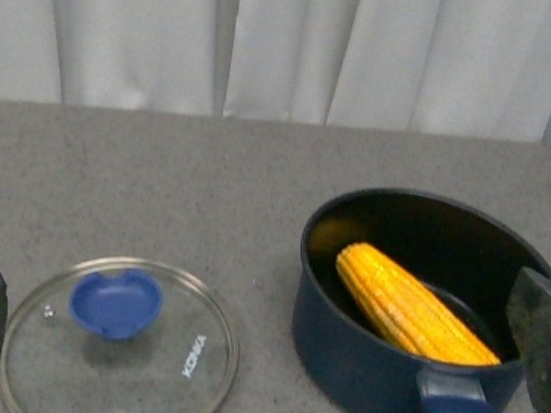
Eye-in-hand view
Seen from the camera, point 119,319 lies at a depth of 15.7 in.
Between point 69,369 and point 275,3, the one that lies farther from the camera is point 275,3.
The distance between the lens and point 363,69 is 27.4 in.
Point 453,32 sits 27.3 in from the camera.
